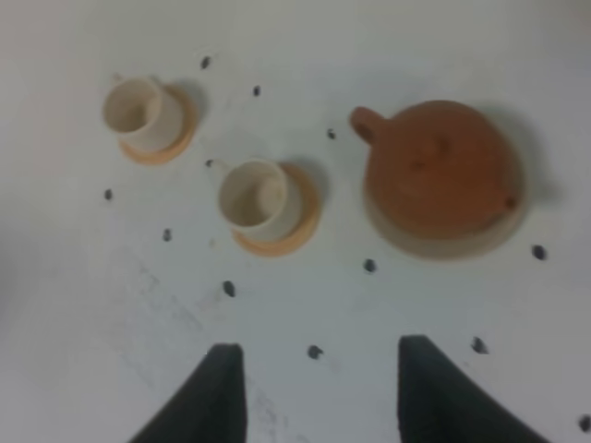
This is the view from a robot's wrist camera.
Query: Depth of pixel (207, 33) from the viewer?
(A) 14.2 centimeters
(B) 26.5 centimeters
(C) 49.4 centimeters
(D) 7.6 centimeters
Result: (C) 49.4 centimeters
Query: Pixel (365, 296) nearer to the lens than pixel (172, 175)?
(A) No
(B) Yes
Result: (B) Yes
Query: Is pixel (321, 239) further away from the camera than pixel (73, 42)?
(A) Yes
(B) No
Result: (B) No
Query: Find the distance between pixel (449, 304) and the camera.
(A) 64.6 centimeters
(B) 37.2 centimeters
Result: (B) 37.2 centimeters
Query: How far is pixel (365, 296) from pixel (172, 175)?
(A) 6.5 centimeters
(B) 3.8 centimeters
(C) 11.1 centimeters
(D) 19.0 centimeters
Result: (D) 19.0 centimeters
